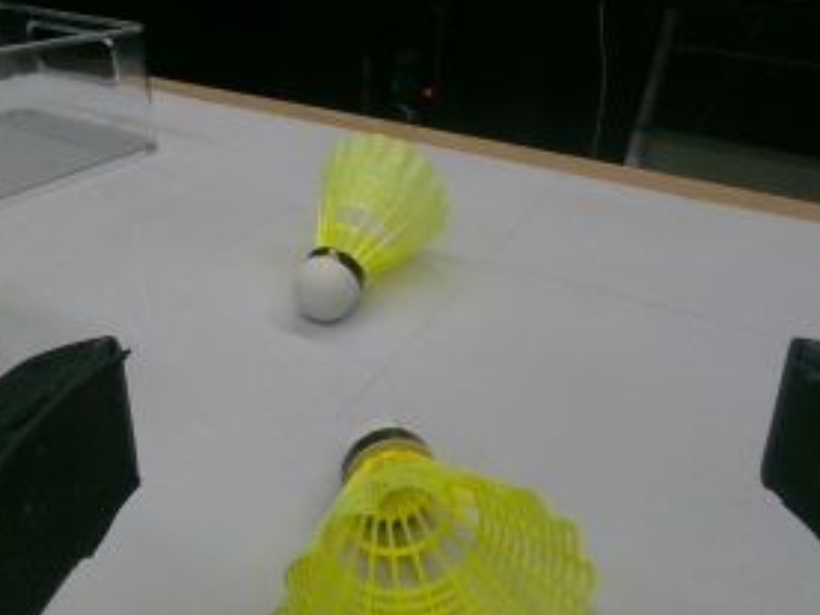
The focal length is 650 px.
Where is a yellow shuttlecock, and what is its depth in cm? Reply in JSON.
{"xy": [384, 200], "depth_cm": 27.8}
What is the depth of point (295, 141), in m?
0.466
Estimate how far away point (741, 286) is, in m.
0.315
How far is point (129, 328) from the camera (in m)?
0.262
